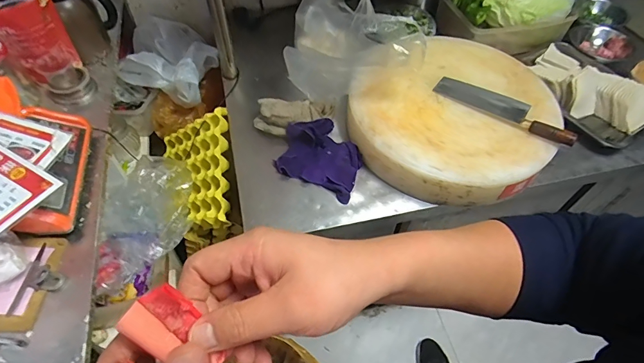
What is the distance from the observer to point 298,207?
2.670ft

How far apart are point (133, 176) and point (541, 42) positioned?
1.180 m

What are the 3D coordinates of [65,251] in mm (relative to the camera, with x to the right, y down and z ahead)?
(-405, 111, 609)

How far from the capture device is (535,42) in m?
1.152

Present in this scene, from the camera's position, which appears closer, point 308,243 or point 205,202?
point 308,243

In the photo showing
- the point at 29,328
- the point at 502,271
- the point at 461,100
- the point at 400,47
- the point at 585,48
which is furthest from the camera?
the point at 585,48

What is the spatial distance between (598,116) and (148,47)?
4.020 ft

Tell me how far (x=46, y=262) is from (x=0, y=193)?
0.120 metres

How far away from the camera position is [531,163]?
76.8cm

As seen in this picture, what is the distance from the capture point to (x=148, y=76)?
3.424 feet

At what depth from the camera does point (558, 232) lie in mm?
343

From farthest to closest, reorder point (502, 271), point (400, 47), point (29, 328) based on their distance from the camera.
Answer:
point (400, 47) > point (29, 328) > point (502, 271)

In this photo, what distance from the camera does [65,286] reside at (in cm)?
58.6

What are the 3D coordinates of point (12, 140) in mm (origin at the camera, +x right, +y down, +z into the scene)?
(-459, -61, 574)

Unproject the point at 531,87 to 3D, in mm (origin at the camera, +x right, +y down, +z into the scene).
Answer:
(499, -222, 920)

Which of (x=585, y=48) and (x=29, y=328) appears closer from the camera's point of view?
(x=29, y=328)

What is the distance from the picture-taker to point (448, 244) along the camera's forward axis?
1.005 feet

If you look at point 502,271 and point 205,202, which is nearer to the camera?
point 502,271

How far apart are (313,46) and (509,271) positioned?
0.801 metres

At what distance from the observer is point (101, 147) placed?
2.451ft

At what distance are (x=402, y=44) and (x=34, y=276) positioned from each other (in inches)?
28.92

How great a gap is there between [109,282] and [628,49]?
1447 millimetres

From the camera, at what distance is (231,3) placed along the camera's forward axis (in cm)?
116.5
